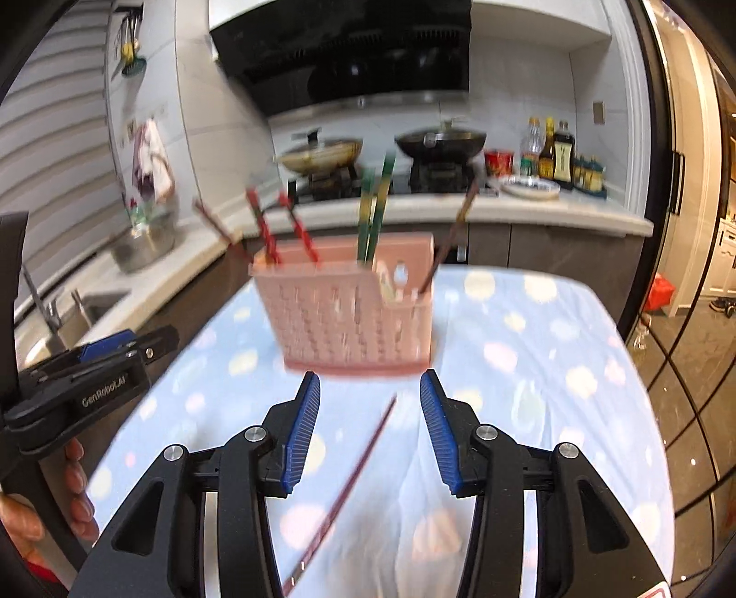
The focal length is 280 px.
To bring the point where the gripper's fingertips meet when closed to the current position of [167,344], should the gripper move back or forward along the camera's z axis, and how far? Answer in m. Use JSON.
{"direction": "forward", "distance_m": 0.024}

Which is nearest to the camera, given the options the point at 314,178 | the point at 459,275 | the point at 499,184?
the point at 459,275

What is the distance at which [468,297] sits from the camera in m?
0.440

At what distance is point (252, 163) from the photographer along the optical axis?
1.043m

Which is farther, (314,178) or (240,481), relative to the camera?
(314,178)

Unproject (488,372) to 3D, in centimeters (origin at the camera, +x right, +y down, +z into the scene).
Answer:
(14.2, 7.5, 31.4)

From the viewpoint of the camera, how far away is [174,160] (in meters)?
0.705

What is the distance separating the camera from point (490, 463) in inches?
2.49

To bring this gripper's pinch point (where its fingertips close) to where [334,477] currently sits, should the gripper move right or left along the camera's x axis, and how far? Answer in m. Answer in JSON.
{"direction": "left", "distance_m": 0.034}

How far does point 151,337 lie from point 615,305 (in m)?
1.167

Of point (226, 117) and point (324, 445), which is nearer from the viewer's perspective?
point (324, 445)

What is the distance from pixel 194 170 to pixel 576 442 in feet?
3.674

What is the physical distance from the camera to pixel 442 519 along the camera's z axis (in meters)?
0.187

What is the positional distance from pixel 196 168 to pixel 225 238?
767 mm

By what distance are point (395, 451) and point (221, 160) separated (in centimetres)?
108.4

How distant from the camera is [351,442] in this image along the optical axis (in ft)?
0.868

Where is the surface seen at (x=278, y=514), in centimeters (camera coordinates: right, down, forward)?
(-8.3, 18.7, 20.2)

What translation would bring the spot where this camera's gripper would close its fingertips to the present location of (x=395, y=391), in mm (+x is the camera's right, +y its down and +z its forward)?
(29, 56, 184)

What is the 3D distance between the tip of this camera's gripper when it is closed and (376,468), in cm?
15.6

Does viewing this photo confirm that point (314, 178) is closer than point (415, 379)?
No

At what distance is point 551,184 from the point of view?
2.376 feet

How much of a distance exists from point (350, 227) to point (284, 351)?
1.675 feet

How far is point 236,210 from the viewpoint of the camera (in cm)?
97.0

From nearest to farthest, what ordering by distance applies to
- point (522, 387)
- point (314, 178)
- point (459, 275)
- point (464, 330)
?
point (522, 387)
point (464, 330)
point (459, 275)
point (314, 178)

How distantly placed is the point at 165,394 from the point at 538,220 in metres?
0.893

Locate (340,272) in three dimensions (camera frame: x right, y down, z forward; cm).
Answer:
(-2.6, -3.4, 25.5)

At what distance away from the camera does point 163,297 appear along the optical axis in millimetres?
533
